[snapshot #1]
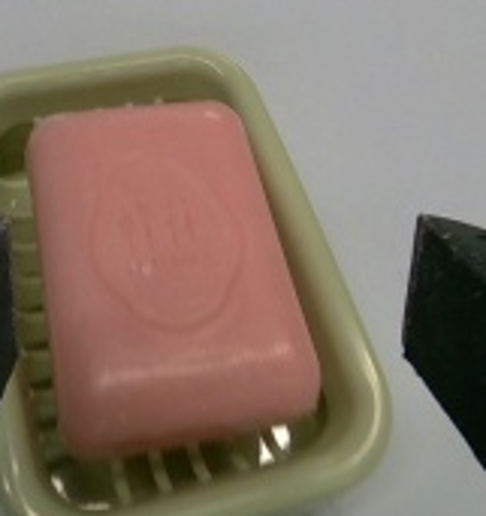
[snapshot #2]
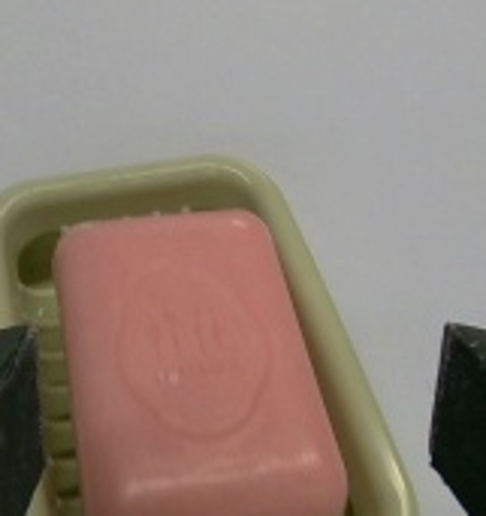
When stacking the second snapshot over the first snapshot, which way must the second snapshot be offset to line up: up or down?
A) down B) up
B

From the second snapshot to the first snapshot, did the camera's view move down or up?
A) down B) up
A

